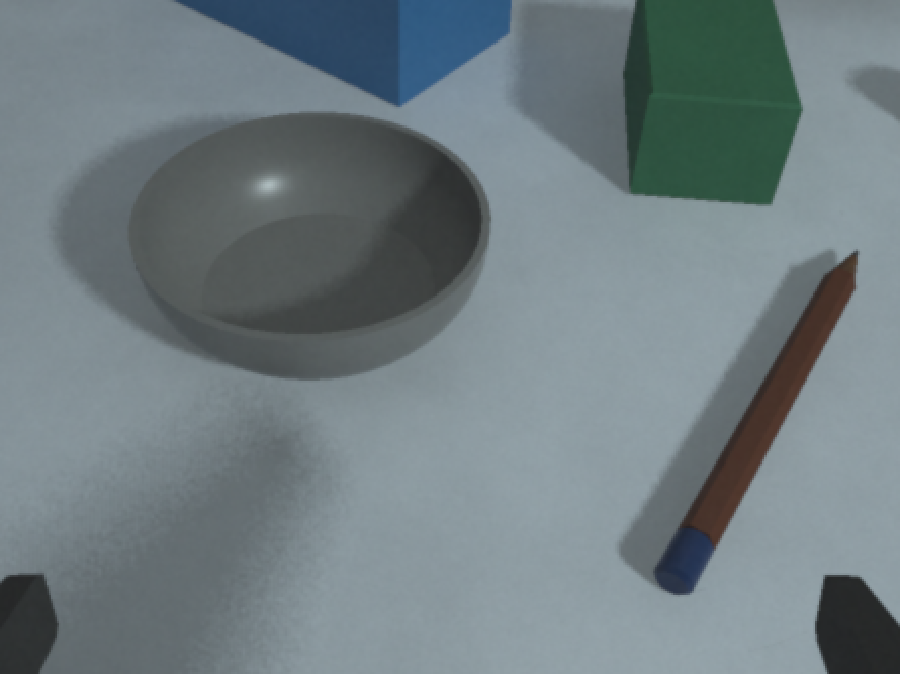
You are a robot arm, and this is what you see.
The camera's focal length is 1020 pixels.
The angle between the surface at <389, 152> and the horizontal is 79 deg.
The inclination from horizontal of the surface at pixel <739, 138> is 90 deg.
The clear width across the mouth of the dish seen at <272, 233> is 8.0 cm.
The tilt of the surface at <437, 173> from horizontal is 81 deg.
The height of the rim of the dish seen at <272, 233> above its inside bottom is 2.4 cm.
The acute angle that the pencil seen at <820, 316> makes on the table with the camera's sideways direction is 57 deg.
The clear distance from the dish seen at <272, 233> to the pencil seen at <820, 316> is 6.7 cm.
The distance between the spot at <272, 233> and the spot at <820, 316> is 14.4 cm.
